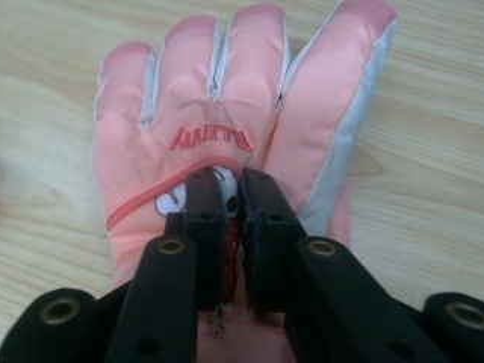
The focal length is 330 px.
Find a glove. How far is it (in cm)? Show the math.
Pixel: (223, 105)
Endpoints: (94, 161), (365, 111)
Apparent size = sqrt((365 - 94)^2 + (161 - 111)^2) = 276 px
Real size ≈ 9.1 cm
Distance from the camera = focal length * real size / apparent size = 330 * 9.1 / 276 = 10.9 cm
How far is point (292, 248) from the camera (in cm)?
7.4
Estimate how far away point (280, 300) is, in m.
0.079
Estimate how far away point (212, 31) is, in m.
0.133
